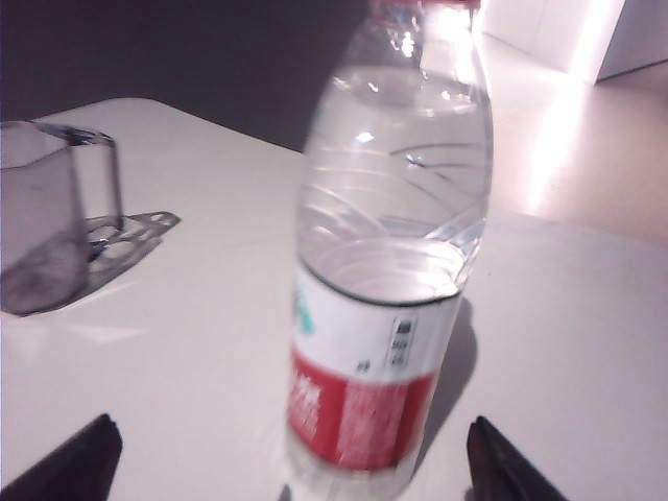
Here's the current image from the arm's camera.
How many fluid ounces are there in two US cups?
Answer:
16 fluid ounces
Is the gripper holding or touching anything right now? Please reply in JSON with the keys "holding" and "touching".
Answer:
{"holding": null, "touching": null}
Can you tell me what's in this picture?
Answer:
A clear plastic bottle with a red and white label stands on a pale surface, with a see-through container with a handle to its left and dark gripper tips at the bottom edge.
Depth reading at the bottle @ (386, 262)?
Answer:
144 millimeters
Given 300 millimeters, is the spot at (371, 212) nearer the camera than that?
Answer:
yes
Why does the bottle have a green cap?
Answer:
The cap isn't green; it's red.
